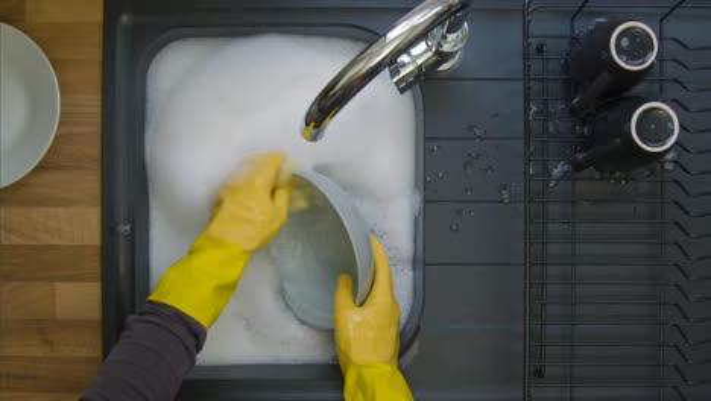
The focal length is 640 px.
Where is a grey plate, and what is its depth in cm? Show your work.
Location: (322, 249)
Edges: (316, 327), (327, 178)
Span in the image = √((327 − 316)² + (327 − 178)²) = 149 px
Real span ≈ 19.3 cm
Distance from the camera = focal length × real span / span in the image = 640 × 19.3 / 149 = 82.9 cm
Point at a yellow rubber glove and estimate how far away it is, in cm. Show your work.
Location: (228, 240)
Edges: (181, 310), (283, 155)
Span in the image = √((283 − 181)² + (310 − 155)²) = 186 px
Real span ≈ 22.7 cm
Distance from the camera = focal length × real span / span in the image = 640 × 22.7 / 186 = 78.1 cm
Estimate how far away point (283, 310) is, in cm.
82.8
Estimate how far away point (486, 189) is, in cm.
80.8
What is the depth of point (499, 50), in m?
0.805
